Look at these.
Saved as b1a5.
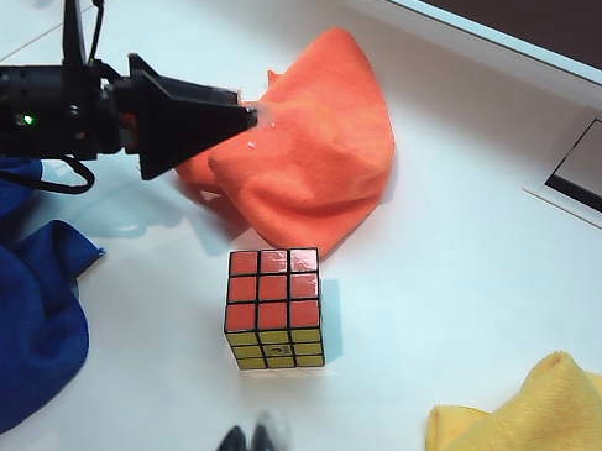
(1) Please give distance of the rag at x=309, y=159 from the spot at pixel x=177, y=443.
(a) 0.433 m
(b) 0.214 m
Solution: (b)
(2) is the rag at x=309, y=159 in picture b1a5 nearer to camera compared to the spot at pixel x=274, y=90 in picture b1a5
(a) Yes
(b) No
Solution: (a)
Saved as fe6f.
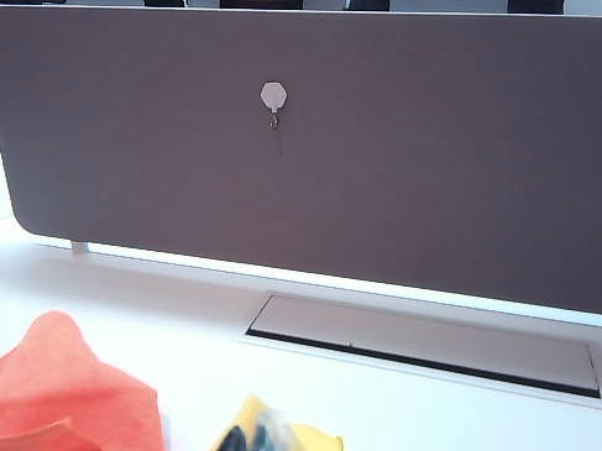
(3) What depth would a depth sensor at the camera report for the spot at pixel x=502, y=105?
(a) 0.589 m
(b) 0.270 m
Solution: (a)
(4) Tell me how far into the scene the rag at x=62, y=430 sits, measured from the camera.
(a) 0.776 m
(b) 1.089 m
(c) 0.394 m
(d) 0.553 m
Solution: (c)
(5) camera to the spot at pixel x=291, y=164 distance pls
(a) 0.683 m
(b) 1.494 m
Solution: (a)
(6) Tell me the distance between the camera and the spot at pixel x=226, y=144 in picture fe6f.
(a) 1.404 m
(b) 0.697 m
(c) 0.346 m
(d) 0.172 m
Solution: (b)
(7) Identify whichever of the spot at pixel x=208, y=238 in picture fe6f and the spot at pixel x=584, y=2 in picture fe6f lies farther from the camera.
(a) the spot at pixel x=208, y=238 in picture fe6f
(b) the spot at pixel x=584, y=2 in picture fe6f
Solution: (b)
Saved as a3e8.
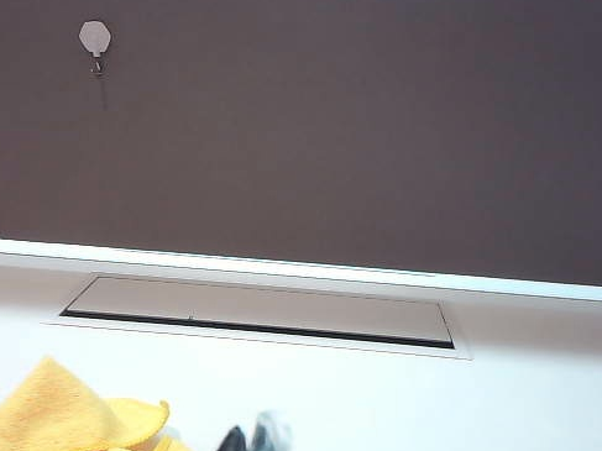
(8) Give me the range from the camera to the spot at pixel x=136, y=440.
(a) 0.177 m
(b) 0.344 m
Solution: (b)
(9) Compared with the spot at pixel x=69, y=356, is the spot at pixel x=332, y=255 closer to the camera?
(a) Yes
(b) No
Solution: (b)
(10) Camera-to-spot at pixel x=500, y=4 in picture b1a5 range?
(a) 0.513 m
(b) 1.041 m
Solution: (a)
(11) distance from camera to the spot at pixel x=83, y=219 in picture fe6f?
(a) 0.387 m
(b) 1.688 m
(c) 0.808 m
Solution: (c)
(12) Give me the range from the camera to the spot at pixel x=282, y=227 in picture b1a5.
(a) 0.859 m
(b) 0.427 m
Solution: (b)
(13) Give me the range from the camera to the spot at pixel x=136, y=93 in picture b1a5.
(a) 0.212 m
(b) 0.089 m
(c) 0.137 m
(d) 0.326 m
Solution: (d)
